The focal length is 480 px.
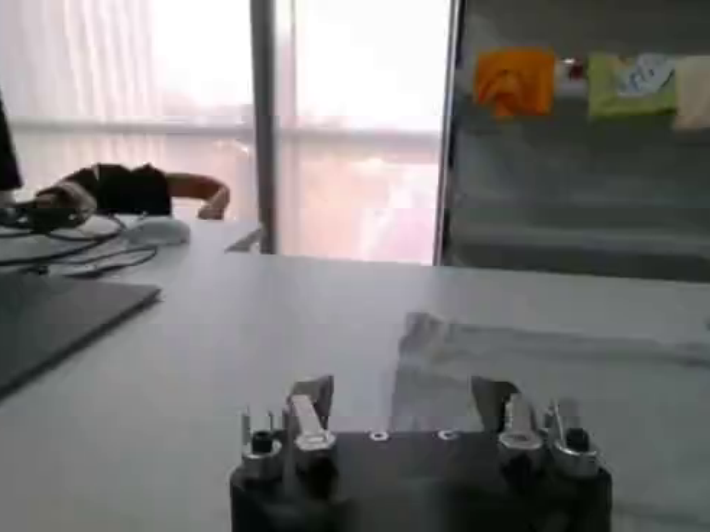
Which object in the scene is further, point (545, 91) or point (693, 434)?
point (545, 91)

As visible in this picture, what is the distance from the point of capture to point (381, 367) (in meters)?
0.422

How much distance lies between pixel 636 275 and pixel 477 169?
616 mm

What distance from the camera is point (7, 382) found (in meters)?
0.375

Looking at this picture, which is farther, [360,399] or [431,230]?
[431,230]

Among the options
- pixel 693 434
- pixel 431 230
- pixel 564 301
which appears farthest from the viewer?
pixel 431 230

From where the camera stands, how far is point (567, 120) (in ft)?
4.716

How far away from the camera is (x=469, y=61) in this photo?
145.5 cm

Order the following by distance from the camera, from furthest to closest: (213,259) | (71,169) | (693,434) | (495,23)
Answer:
(71,169), (495,23), (213,259), (693,434)

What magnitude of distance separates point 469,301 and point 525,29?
3.905 feet

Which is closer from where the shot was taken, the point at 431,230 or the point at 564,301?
the point at 564,301

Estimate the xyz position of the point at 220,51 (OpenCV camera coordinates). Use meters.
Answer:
(-0.503, -0.806, 1.817)

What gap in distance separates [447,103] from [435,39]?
33.8 centimetres

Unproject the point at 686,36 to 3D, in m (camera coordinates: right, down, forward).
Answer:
(0.966, -0.668, 1.346)

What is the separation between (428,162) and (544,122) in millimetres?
437

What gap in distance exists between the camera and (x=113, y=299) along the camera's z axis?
1.735 ft

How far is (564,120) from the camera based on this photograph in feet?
4.721

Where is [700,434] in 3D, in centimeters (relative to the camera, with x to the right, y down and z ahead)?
(25.0, 12.2, 33.0)

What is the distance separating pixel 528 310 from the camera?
0.552m

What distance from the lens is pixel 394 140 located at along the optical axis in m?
1.759

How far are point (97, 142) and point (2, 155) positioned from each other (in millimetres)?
1450

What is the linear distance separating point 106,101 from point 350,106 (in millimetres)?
1006

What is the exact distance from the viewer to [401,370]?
0.417m
